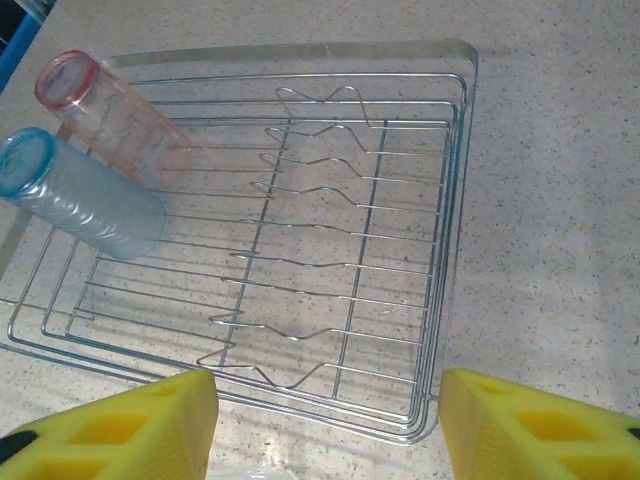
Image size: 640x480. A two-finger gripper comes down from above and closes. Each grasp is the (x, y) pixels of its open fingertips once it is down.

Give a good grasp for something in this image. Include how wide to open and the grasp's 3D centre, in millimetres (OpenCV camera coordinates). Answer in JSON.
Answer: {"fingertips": [[454, 64], [481, 53]], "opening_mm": 31, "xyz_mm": [163, -206, 432]}

